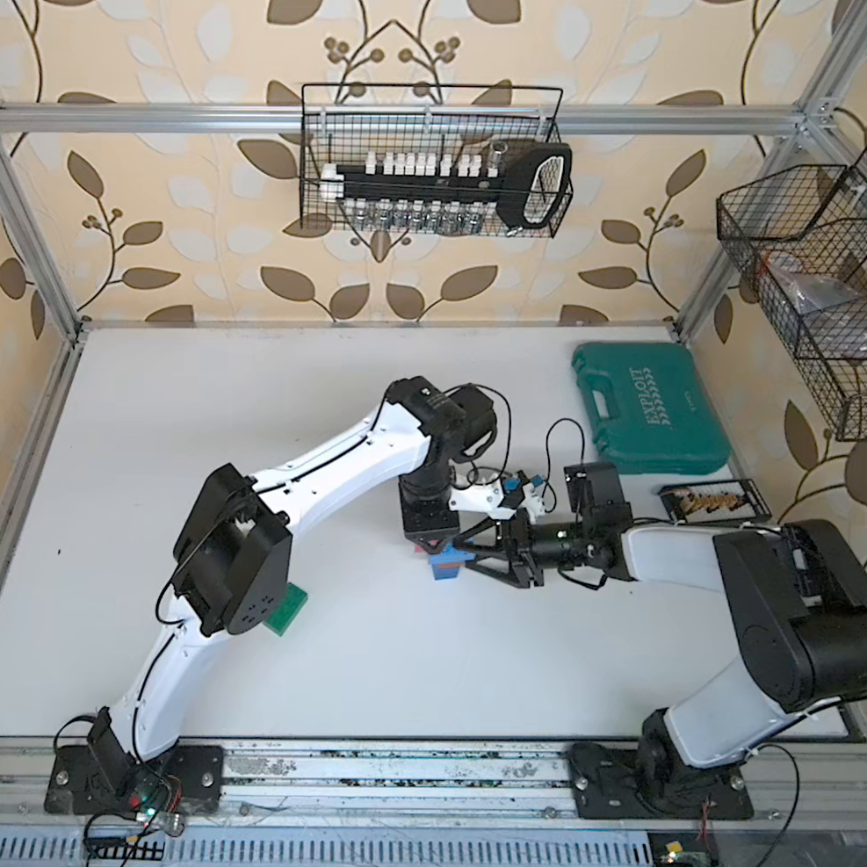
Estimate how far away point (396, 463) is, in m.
0.615
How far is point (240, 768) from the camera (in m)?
0.768
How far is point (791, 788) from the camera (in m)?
0.709
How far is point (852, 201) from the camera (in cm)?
82.0
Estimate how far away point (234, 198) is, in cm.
105.0
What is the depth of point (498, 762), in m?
0.775
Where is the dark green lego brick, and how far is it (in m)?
(292, 600), 0.882 m
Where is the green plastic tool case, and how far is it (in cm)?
(651, 409), 103.6 cm
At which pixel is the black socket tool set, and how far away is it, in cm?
(511, 185), 84.8 cm
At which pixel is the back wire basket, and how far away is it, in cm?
(341, 124), 92.6 cm
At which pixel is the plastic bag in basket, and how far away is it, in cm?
(834, 317), 71.0 cm
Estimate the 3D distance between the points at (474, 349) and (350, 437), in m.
0.655
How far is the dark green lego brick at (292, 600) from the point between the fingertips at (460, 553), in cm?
23.7
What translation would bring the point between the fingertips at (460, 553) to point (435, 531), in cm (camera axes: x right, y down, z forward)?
-5.3, -5.7, -12.6
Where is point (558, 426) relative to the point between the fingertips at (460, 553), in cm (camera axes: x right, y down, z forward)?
13.0, -17.4, -0.9
